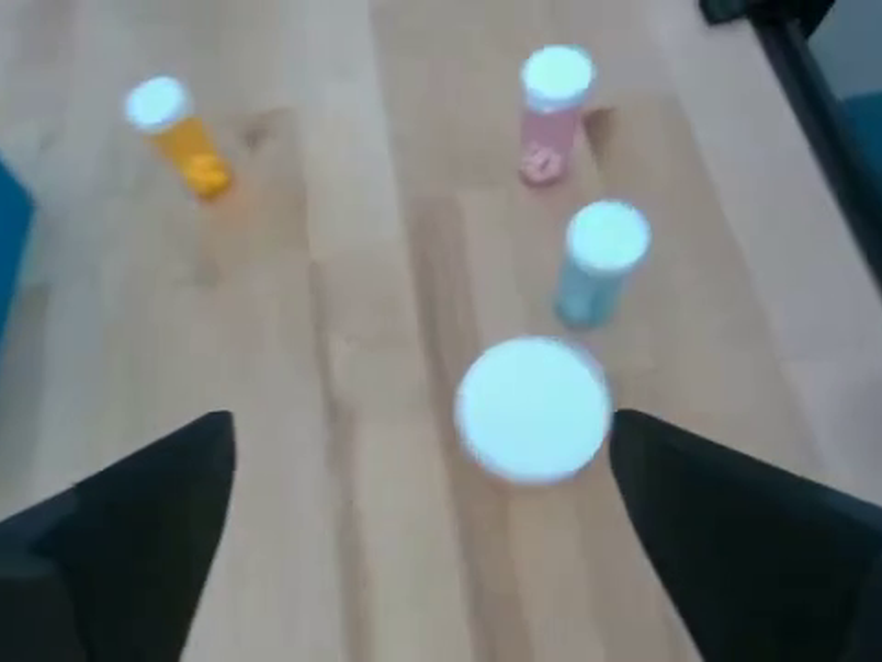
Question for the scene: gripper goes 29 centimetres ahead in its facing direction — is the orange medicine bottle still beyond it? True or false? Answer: false
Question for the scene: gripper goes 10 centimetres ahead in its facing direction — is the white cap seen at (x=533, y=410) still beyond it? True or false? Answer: false
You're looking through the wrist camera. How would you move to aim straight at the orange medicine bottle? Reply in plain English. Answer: Jog 10.2 centimetres left and 5.9 centimetres up.
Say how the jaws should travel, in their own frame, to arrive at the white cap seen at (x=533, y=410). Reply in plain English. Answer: The gripper should go 3.8 centimetres right, 2.6 centimetres down and 6.3 centimetres forward.
